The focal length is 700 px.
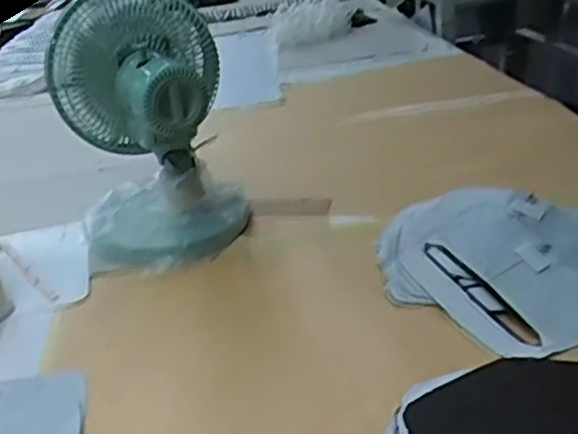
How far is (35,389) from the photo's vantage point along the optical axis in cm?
64.8

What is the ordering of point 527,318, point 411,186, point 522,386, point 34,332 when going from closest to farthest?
point 522,386
point 527,318
point 34,332
point 411,186

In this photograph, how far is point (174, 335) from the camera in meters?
0.75

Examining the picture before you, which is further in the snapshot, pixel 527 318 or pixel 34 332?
pixel 34 332

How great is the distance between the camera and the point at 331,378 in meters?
0.67

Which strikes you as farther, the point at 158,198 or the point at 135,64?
the point at 158,198

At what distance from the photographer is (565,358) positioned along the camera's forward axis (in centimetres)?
61.3

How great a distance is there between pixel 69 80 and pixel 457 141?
60.9 cm

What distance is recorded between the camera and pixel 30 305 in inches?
31.10

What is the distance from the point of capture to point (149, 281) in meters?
0.81

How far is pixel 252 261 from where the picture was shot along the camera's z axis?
83.6cm

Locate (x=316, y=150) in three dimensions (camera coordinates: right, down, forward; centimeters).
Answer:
(5.5, -13.2, 140.2)

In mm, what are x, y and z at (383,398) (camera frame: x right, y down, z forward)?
(84, 161, 626)

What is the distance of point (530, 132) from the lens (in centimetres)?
104.0

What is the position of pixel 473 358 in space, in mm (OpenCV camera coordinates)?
(168, 129, 645)

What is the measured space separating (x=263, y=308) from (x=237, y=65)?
1.22m

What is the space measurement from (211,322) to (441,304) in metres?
0.25

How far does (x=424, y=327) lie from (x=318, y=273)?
172 millimetres

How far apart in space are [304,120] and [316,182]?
12.7cm

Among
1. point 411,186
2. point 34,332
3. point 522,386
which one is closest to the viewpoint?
point 522,386

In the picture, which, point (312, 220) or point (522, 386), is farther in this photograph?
point (312, 220)

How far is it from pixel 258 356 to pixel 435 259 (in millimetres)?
210

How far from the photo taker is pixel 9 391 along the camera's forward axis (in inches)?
25.56
